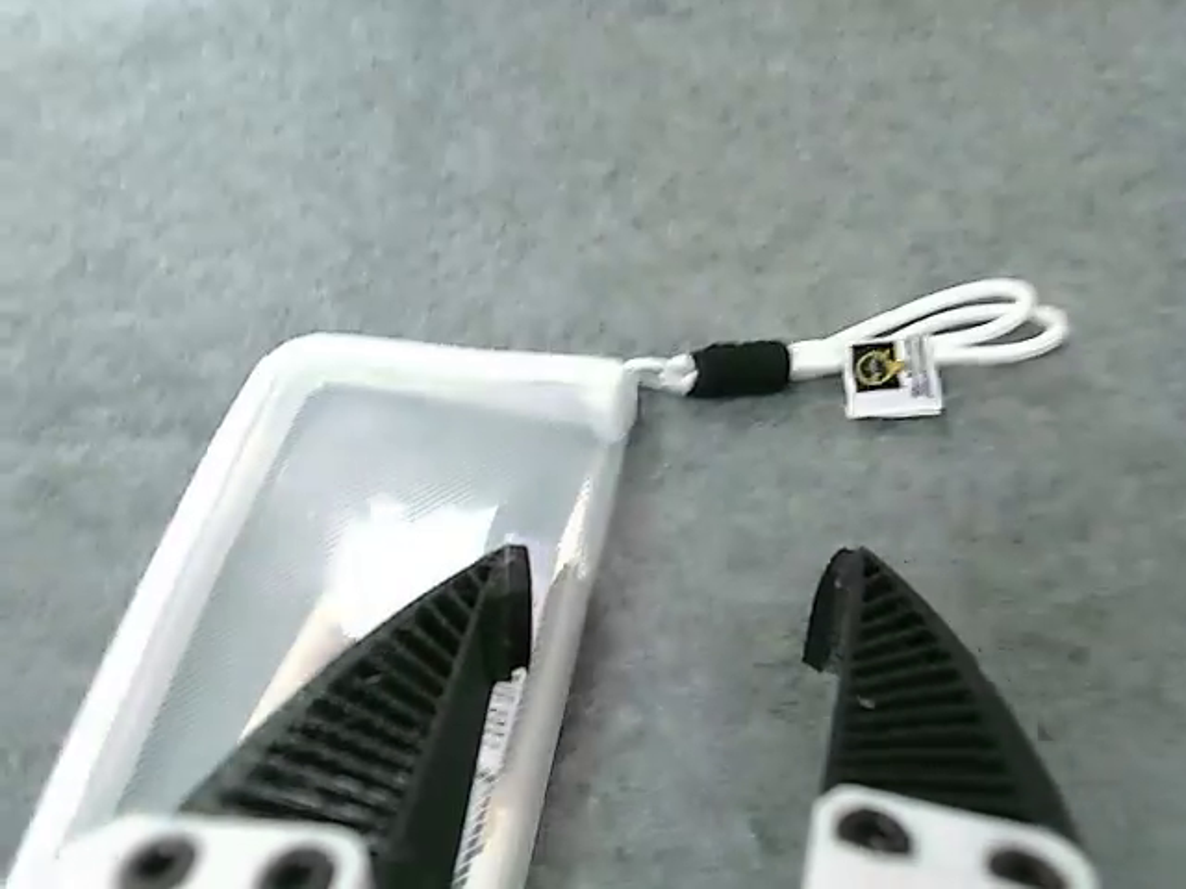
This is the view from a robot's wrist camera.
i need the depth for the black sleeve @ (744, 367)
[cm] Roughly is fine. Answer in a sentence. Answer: In camera coordinates, the black sleeve @ (744, 367) has a depth of 26 cm.
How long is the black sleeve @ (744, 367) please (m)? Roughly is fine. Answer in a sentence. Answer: The true length of the black sleeve @ (744, 367), not its pixel size, is 0.03 m.
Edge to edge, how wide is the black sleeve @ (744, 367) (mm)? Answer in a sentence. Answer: A grasp on the black sleeve @ (744, 367) requires a jaw opening of about 17 mm.
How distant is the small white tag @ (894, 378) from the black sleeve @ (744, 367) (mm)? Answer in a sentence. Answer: As the crow flies, the black sleeve @ (744, 367) to the small white tag @ (894, 378) is 46 mm.
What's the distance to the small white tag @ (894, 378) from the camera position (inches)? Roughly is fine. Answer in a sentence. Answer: In camera coordinates, the small white tag @ (894, 378) has a depth of 10 in.
